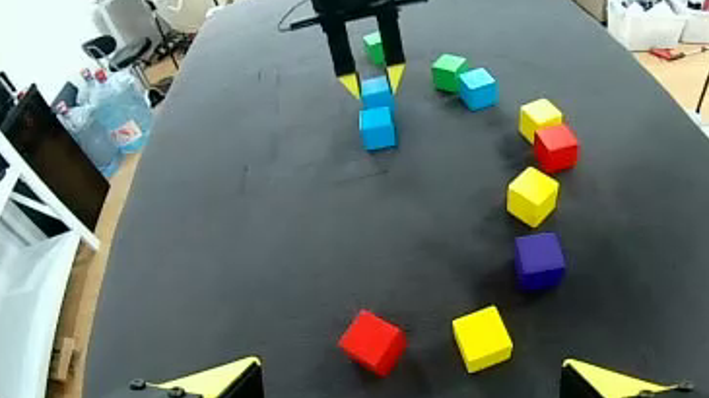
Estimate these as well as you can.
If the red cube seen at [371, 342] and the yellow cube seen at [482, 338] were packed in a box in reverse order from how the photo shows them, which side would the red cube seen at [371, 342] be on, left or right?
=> right
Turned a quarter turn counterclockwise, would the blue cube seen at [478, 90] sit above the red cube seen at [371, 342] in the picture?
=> yes
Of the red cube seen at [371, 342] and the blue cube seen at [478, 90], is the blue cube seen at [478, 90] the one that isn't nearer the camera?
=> yes
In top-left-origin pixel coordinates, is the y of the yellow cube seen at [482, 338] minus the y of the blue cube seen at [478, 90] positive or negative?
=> positive
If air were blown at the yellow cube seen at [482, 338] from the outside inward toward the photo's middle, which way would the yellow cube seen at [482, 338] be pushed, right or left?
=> left
